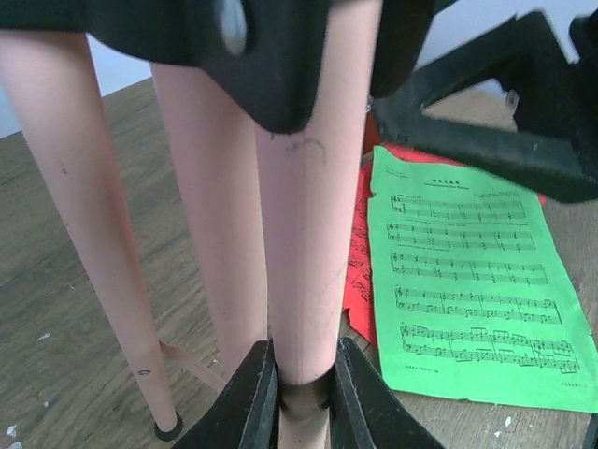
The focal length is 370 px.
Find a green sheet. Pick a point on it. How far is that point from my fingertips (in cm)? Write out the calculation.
Where the fingertips would meet: at (305, 361), depth ≈ 9.5 cm
Green sheet: at (480, 318), depth ≈ 35.2 cm
Ahead = object depth - fingertip depth = 35.2 - 9.5 = 25.7 cm
Right of the fingertips ≈ 17.2 cm
Down from the fingertips ≈ 5.3 cm
Total distance = √(ahead² + right² + down²) = √(25.7² + 17.2² + 5.3²) = 31.4 cm
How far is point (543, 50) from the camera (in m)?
0.127
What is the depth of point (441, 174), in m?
0.480
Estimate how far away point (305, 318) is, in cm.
6.9
